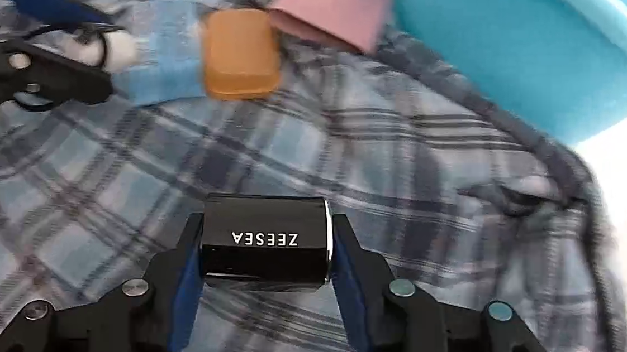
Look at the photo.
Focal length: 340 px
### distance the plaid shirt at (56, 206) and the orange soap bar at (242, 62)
11.9cm

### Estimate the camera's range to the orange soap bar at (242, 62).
18.0cm

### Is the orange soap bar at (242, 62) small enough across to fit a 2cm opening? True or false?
false

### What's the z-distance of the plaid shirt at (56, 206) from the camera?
13.6cm

